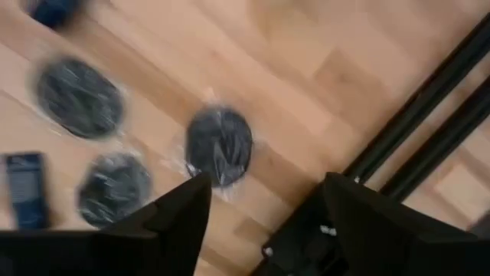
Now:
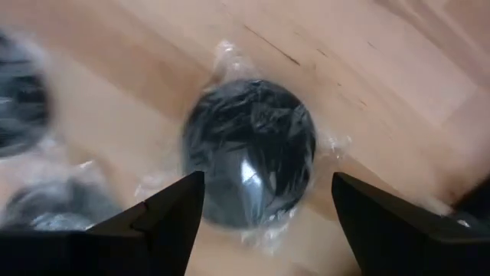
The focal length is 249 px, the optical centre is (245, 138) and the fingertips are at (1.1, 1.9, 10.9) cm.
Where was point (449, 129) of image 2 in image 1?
[325, 137]
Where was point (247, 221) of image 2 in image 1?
[219, 182]
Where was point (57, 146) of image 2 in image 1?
[123, 134]
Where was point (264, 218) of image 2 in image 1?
[228, 182]
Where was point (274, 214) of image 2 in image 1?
[233, 179]
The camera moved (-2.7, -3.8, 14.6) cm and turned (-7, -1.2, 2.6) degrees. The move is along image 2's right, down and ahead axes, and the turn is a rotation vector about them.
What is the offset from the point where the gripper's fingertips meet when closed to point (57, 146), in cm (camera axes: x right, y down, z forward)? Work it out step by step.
Match in image 1: (123, 134)
Lens distortion: small
With the camera's turn undone = (123, 134) rotated by (7, 1.2, -2.6) degrees = (128, 109)
Shift in x = 128 - 57 = 71 px
Pixels from centre = 128 - 245 = -117 px
Depth = (focal length · move right - pixels from centre · move ahead) / shift = (249 · (-2.7) - (-117) · 14.6) / 71 = (-672.3 - (-1708.2)) / 71 = 1035.9 / 71 = 14.6 cm
Right of the camera ≈ -11.2 cm
Down from the camera ≈ 0.4 cm
From the fingertips = (right, down, depth) - fingertips = (-11.2, 0.4, 14.6) - (1.1, 1.9, 10.9) = (-12.3, -1.5, 3.7) cm
Between the fingers? no
